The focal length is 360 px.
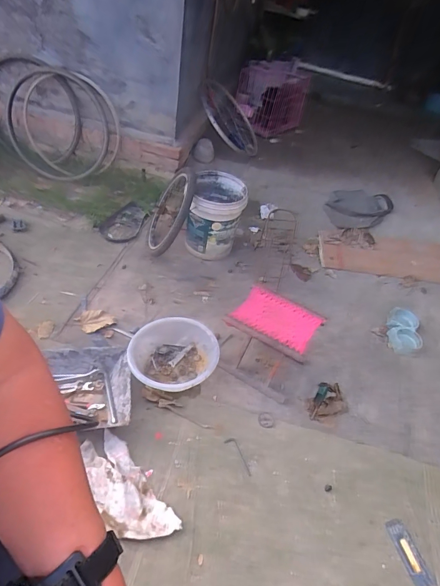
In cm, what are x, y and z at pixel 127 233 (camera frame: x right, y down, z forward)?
(-51.1, -33.1, 199.9)

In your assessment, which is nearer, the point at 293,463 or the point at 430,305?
the point at 293,463

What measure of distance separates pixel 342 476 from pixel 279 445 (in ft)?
0.735

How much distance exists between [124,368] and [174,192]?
106.7cm

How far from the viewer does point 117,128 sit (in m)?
2.160

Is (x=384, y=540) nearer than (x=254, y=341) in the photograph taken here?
Yes

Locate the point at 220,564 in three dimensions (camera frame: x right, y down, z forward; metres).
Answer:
(0.001, 0.767, 1.018)

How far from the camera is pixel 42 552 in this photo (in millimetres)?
265

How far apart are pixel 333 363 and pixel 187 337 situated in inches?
24.29

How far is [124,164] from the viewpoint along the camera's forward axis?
2290 millimetres

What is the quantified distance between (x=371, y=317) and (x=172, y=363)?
0.928m

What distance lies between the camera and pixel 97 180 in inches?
90.08

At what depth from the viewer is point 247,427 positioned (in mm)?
1305

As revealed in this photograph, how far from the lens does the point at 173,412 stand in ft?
4.330

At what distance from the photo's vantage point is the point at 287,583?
1009 millimetres

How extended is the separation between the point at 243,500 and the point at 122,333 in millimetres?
798

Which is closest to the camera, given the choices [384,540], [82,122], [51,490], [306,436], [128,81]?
[51,490]

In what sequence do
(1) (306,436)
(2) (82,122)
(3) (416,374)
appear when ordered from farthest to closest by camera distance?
(2) (82,122) > (3) (416,374) > (1) (306,436)

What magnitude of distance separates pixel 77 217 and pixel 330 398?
162.1 cm

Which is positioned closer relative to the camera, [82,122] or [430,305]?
[430,305]

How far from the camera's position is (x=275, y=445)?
49.99 inches

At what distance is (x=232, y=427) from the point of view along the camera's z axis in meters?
1.299

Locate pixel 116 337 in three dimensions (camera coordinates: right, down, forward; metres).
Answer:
(-0.439, 0.187, 1.530)
